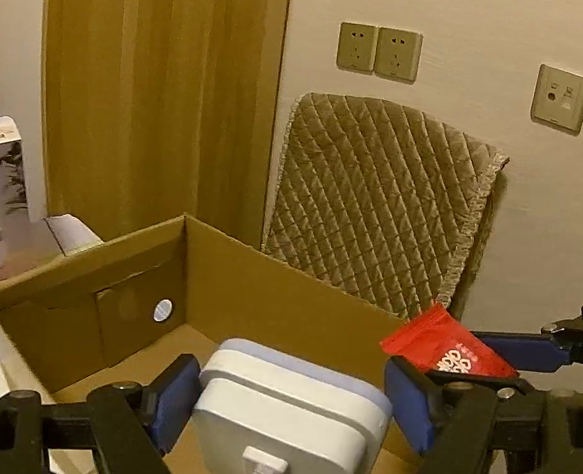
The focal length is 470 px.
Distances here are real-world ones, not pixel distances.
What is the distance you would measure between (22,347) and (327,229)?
2.015ft

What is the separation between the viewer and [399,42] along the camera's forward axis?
29.51 inches

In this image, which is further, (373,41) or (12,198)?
(373,41)

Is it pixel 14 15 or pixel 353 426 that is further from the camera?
pixel 14 15

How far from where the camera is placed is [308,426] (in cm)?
12.1

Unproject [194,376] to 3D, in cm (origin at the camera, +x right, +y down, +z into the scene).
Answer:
(-2.9, 4.1, 13.3)

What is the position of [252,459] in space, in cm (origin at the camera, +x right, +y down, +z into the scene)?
(-1.1, 6.3, 12.2)

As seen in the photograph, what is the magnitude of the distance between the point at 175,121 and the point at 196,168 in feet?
0.36

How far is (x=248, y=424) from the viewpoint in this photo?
0.12 metres

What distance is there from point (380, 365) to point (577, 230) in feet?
1.61

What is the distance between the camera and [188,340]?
1.541 ft

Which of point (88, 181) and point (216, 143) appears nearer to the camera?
point (88, 181)

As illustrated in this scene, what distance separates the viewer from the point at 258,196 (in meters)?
1.04

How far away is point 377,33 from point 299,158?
27.5cm

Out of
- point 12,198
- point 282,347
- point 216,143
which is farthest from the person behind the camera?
point 216,143

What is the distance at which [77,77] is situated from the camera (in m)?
0.62

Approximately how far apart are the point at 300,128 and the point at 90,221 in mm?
414

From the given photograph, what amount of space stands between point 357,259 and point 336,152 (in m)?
0.20

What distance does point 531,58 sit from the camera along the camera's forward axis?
24.08 inches

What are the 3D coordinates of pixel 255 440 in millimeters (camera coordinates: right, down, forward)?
(-10, 57, 123)

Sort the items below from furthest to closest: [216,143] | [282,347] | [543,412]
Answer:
[216,143], [282,347], [543,412]

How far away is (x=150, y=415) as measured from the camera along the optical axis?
0.10m

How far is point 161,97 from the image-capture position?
2.458 ft
